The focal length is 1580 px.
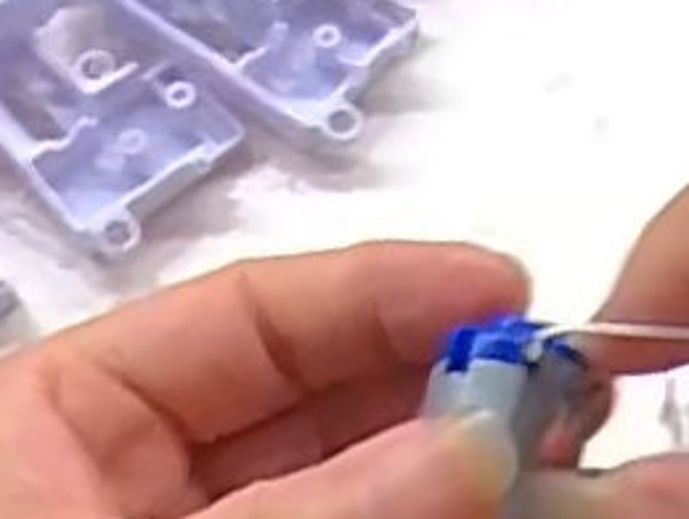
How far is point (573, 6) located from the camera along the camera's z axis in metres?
0.305

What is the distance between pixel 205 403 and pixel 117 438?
0.012 m

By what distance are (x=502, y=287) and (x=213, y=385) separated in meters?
0.039

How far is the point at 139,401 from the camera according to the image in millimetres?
200

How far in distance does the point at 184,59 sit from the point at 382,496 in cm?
14.4

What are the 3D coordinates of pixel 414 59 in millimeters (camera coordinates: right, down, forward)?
(13, -38, 299)

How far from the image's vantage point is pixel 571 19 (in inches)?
11.95

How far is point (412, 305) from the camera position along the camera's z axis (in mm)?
196

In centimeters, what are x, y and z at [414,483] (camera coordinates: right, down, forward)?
(0.7, 2.4, 16.8)

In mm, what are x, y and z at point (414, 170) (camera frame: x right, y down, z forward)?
(13, -16, 293)

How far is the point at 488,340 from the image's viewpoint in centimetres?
18.3

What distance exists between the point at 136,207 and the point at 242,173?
0.023 metres

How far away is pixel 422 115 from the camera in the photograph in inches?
11.66

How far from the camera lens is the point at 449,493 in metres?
0.166

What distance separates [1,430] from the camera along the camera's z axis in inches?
7.63

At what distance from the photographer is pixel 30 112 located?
11.73 inches
